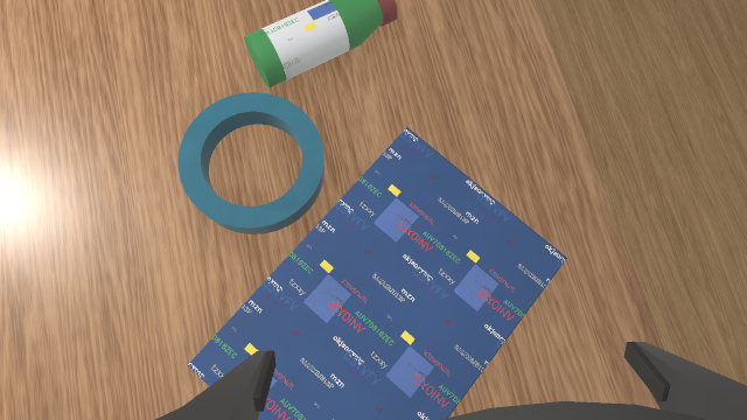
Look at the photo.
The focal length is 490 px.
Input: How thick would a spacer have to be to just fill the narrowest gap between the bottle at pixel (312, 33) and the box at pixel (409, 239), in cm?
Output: 9.7 cm.
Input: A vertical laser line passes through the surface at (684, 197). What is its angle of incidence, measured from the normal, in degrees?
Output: 0°.
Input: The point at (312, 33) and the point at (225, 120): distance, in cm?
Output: 9.5 cm.
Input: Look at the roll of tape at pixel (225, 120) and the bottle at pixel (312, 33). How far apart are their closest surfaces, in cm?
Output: 0.9 cm.
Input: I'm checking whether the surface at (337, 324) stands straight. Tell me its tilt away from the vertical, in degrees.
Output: 90°.
